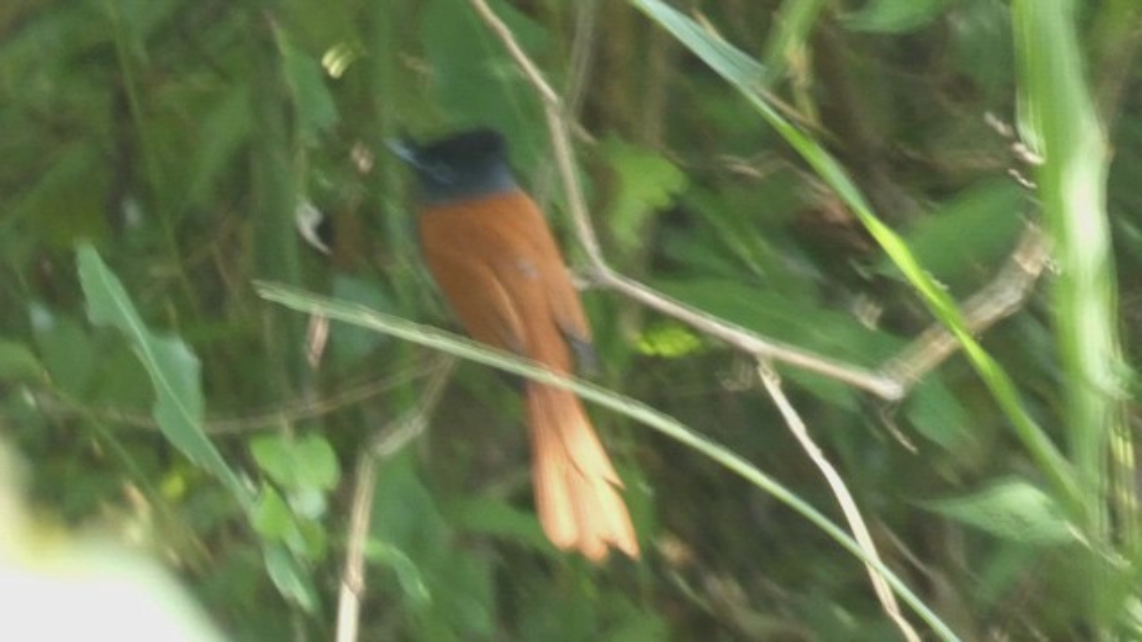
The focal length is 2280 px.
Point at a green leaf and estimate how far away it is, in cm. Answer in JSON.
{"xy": [159, 370], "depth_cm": 84.6}
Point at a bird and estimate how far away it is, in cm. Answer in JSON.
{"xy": [523, 323], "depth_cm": 94.0}
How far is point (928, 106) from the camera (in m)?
1.126
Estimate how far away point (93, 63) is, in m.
1.106
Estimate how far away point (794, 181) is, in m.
1.082
